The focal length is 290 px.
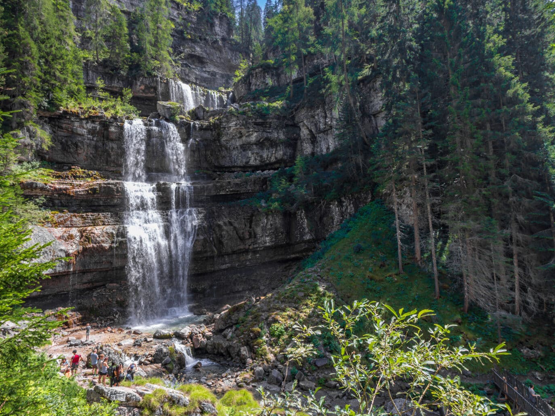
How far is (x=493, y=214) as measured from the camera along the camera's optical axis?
2003 cm

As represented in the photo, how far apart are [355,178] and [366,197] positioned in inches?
84.4

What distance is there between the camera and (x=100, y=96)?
33.1m

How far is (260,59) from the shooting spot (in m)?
55.2

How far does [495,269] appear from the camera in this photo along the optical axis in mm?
20151

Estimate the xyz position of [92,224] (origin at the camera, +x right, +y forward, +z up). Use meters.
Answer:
(-15.34, 23.00, -1.31)

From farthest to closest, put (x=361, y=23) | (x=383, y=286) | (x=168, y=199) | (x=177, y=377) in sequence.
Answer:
(x=361, y=23)
(x=168, y=199)
(x=383, y=286)
(x=177, y=377)

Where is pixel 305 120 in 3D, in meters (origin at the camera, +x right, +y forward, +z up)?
(3.21, 35.74, 10.91)

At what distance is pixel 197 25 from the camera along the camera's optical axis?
187 ft

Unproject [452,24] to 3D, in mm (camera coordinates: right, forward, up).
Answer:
(12984, 22465, 13934)

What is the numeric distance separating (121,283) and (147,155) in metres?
13.8

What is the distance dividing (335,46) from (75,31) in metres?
32.9

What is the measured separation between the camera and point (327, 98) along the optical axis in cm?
3410

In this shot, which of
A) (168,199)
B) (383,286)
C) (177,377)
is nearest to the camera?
(177,377)

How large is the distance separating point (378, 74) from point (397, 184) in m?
14.5

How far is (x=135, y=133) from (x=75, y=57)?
36.8 feet

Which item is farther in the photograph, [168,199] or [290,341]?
[168,199]

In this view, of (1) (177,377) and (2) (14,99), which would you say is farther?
(2) (14,99)

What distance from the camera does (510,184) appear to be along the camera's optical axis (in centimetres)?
1872

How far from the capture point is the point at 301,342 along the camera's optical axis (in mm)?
5304

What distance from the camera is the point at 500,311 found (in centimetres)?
1870

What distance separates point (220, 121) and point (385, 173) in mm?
20865

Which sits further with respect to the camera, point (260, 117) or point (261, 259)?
point (260, 117)
